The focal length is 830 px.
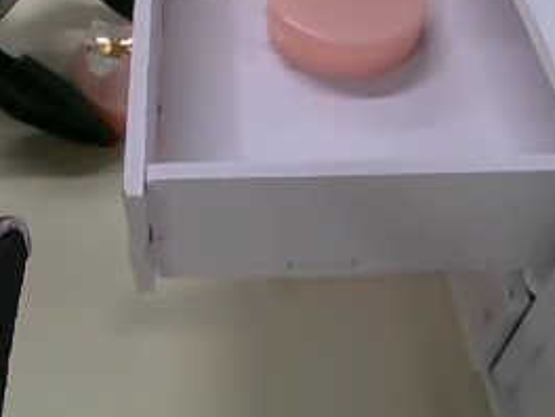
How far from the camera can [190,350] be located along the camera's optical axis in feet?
0.960

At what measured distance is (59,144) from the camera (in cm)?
34.1

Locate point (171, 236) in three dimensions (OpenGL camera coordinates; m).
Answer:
(-0.027, -0.007, -0.211)

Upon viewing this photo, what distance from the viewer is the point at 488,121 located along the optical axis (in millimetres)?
259

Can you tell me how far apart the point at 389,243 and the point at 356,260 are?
0.45 inches

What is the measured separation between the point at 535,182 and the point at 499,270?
4.1 cm

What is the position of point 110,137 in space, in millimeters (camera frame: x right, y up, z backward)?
(-69, 29, -337)

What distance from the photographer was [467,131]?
25.7 cm

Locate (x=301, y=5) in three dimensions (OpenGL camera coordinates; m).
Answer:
(0.008, 0.066, -0.265)

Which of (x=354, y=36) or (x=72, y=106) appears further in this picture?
(x=72, y=106)

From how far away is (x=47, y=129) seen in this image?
0.332 m

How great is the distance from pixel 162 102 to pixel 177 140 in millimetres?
17

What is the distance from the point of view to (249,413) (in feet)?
0.922

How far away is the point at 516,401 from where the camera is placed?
0.270m

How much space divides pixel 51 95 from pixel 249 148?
0.360ft

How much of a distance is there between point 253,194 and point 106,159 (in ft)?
0.506

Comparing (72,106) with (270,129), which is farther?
(72,106)

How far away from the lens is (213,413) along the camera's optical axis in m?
0.280

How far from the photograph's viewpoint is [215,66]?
0.271 meters

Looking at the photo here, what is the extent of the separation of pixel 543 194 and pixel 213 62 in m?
0.117
